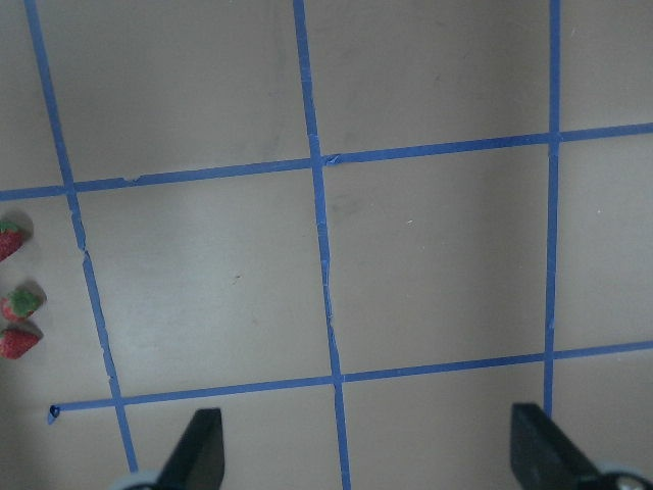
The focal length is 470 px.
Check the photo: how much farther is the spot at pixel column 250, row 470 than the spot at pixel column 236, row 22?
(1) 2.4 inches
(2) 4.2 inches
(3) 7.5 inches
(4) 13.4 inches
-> (2) 4.2 inches
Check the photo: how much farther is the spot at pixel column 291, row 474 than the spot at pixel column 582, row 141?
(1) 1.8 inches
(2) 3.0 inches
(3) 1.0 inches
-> (2) 3.0 inches
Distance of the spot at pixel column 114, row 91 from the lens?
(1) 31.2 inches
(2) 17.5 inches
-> (2) 17.5 inches
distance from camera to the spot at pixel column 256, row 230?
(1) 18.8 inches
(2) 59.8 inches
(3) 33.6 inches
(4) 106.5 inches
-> (1) 18.8 inches
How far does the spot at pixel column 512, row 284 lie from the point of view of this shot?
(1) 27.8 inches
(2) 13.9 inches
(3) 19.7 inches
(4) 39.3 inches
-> (3) 19.7 inches
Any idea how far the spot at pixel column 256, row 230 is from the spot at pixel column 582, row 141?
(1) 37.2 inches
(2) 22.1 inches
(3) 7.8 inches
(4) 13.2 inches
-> (4) 13.2 inches
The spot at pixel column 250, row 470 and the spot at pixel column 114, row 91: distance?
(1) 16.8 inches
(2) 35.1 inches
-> (1) 16.8 inches
